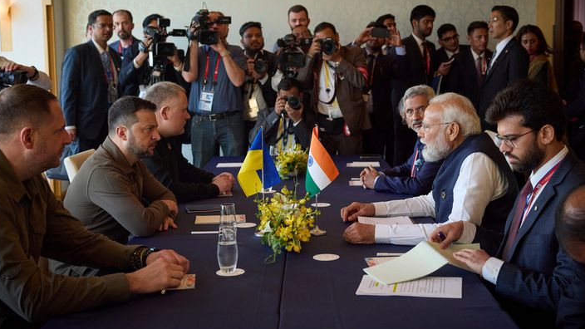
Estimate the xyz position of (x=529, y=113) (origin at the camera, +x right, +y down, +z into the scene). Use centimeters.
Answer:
(85, -18, 239)

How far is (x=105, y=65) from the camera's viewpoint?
597 cm

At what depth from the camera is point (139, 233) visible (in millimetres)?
2823

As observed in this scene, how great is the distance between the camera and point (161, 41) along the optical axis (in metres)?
5.87

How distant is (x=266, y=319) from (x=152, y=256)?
0.63 m

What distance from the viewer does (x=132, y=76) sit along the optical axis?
20.3 ft

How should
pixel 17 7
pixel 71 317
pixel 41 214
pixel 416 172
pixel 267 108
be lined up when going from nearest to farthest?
1. pixel 71 317
2. pixel 41 214
3. pixel 416 172
4. pixel 267 108
5. pixel 17 7

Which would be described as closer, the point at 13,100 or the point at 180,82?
the point at 13,100

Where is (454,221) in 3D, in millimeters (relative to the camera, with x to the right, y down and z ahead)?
(665, 234, 2758)

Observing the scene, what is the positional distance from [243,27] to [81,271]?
4315mm

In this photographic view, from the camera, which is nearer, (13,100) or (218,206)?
(13,100)

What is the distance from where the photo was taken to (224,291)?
2067 mm

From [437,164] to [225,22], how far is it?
2969 millimetres

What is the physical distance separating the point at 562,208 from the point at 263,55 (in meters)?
4.90

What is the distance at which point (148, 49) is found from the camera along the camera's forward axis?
6063 mm

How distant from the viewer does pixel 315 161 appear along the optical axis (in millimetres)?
2963

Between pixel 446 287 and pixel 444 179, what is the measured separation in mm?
1081

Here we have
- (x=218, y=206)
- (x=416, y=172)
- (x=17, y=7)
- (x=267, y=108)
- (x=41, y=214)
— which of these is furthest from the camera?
(x=17, y=7)

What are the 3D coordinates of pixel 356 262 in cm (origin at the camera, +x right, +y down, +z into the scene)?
(22, 35, 237)

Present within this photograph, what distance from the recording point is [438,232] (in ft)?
8.40

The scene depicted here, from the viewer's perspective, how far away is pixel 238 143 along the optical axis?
241 inches

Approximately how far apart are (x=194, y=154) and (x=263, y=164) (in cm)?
314

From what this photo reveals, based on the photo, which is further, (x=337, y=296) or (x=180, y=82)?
(x=180, y=82)
